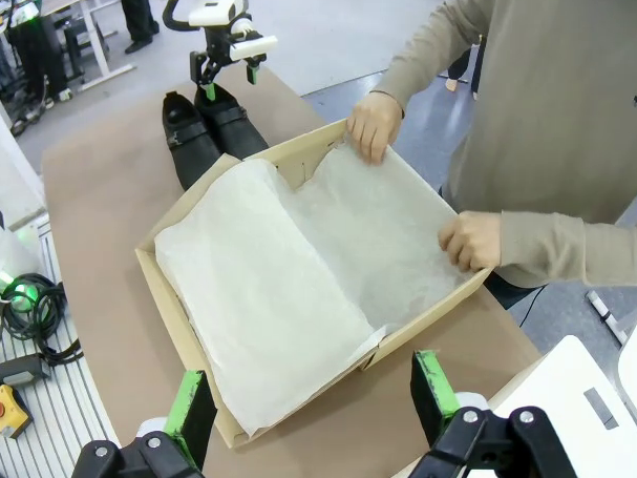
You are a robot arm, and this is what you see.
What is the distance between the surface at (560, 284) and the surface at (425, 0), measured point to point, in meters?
The distance is about 3.459 m.
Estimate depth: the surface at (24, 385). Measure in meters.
The depth is 0.561 m.
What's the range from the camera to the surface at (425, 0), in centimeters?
That's 351.8 cm.
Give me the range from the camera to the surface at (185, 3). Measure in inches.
The surface at (185, 3) sits about 122.9 in away.
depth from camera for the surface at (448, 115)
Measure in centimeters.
Its depth is about 232.4 cm.
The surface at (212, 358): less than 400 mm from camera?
nope
